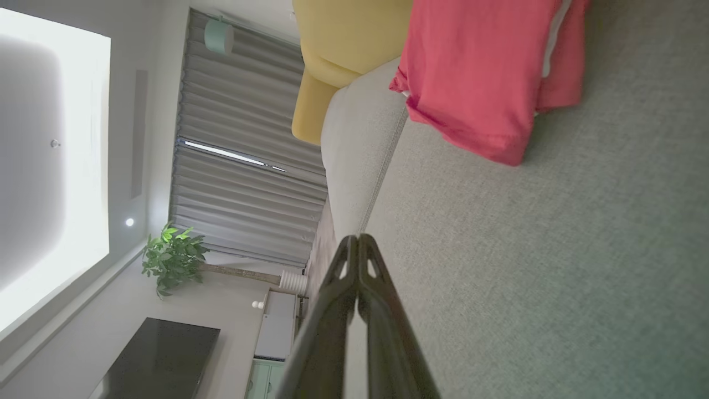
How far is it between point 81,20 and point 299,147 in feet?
7.246

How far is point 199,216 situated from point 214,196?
15.54 inches

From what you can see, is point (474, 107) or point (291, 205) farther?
point (291, 205)

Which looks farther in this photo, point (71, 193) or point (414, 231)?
point (71, 193)

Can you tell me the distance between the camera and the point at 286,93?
3292 millimetres

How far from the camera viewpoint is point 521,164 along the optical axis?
16.3 cm

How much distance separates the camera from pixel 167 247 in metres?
3.051

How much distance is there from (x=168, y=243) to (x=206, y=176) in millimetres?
984

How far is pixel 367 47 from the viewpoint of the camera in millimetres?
831

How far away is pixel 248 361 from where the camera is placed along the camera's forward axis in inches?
103.42

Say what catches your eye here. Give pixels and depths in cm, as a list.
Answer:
- pleated grey curtain (243, 165): 358.1 cm
- green plant (171, 257): 296.6 cm
- garment (476, 71): 17.1 cm

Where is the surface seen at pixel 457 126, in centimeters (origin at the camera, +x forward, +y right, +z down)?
(19.5, 7.3, -6.8)

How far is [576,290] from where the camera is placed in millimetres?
120

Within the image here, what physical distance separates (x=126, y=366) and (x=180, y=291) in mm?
1101

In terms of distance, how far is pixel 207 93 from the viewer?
3191 millimetres

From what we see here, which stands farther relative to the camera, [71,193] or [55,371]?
[71,193]

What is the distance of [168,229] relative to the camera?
3214 millimetres

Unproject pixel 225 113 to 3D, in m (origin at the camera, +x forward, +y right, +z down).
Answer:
(3.300, -1.582, -1.316)
